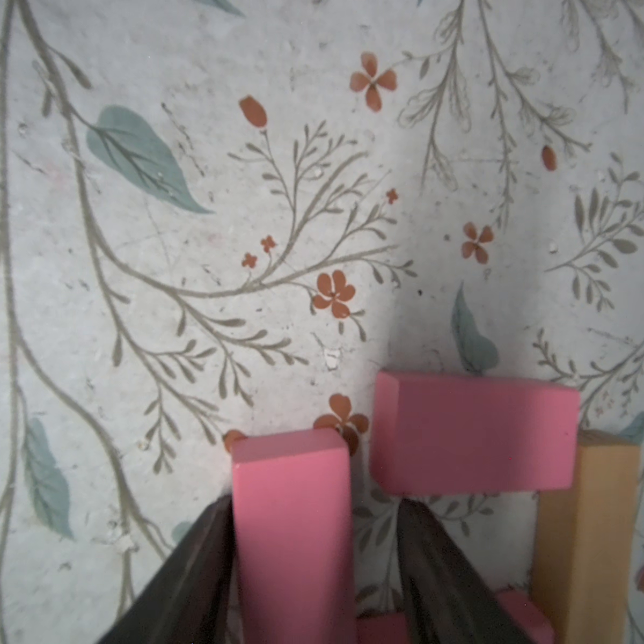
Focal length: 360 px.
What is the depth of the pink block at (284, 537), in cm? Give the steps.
Real span ≈ 2.7 cm
Opposite edges: (236, 539), (351, 536)
Apparent span = √((351 - 236)² + (539 - 536)²) = 115 px
Depth = focal length · real span / apparent span = 360 · 2.7 / 115 = 8.5 cm
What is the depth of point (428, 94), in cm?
10.9
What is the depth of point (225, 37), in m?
0.093
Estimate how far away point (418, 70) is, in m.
0.108
